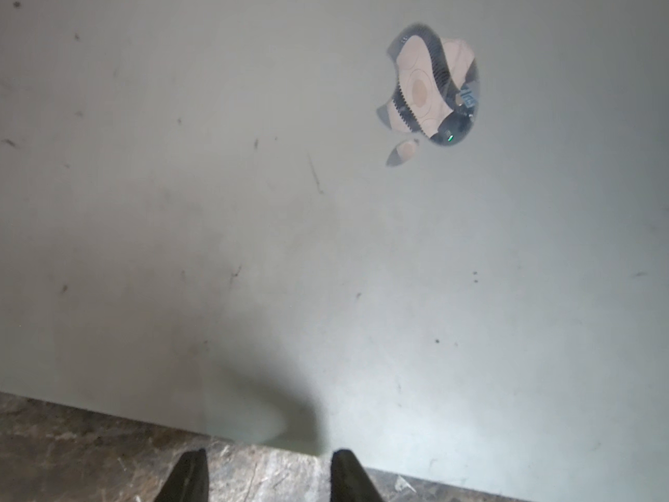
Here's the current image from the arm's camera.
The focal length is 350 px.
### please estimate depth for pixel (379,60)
It's roughly 10.5 centimetres from the lens.

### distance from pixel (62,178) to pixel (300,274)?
I'd say 6.7 centimetres.

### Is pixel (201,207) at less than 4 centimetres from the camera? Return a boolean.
false

